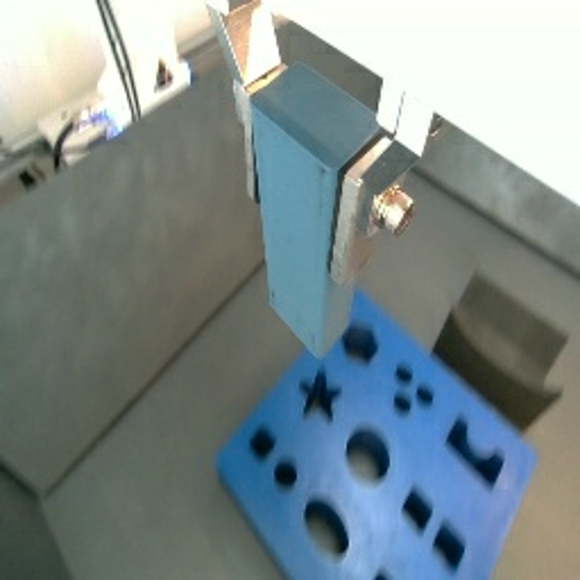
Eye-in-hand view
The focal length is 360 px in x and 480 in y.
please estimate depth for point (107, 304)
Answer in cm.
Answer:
40.4
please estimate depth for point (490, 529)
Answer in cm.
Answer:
31.2
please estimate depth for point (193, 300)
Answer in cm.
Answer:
46.3
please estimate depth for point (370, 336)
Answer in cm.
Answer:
41.6
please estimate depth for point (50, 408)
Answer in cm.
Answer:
37.2
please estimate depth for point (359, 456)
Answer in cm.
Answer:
38.5
